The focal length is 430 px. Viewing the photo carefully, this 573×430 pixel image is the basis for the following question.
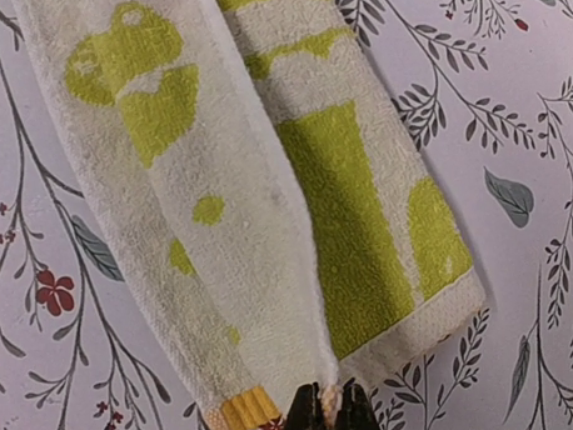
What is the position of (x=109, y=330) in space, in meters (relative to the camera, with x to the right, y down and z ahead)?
(-0.061, 0.040, 0.135)

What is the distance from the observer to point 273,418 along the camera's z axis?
5.51 inches

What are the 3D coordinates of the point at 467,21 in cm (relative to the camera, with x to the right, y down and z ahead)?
(8.0, -8.6, 16.5)

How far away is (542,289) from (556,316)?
1.8 cm

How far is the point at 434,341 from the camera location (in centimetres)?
14.8

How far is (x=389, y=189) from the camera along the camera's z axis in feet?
0.479

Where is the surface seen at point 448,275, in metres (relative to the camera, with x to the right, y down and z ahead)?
(0.059, 0.023, 0.147)

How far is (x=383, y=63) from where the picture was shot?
15.6cm

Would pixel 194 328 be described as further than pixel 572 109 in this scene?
No

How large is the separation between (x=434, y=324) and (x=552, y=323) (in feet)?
0.239

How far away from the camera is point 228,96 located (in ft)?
0.448

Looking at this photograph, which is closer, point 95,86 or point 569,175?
point 95,86

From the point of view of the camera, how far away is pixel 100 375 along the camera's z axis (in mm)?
133

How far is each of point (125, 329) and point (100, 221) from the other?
0.037 metres

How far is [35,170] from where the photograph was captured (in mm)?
132

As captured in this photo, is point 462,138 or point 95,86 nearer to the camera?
point 95,86

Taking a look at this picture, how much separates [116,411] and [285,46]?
143 millimetres

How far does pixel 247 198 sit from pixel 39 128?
79mm

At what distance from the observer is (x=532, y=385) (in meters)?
0.165

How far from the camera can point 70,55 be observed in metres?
0.133
